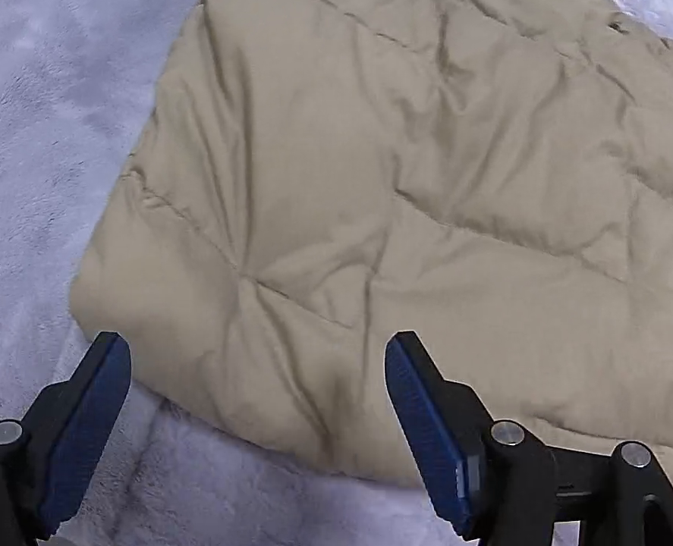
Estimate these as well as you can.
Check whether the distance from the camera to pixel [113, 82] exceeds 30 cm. No
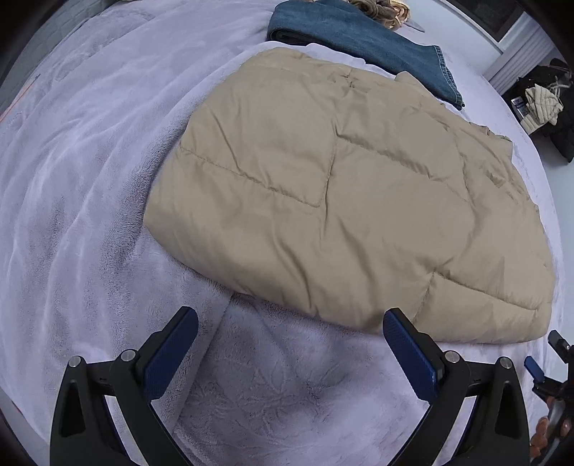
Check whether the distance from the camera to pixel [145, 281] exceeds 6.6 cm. Yes
